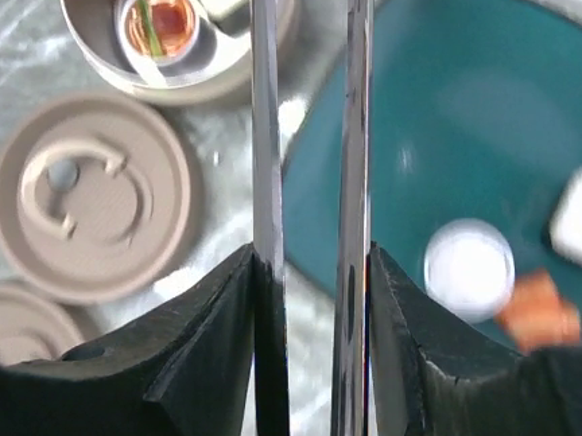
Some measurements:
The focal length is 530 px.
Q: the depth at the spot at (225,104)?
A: about 28.6 cm
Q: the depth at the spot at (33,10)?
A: about 31.8 cm
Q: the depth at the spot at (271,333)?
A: about 12.8 cm
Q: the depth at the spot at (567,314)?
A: about 24.5 cm
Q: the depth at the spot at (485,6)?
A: about 25.9 cm
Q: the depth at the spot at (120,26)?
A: about 29.7 cm
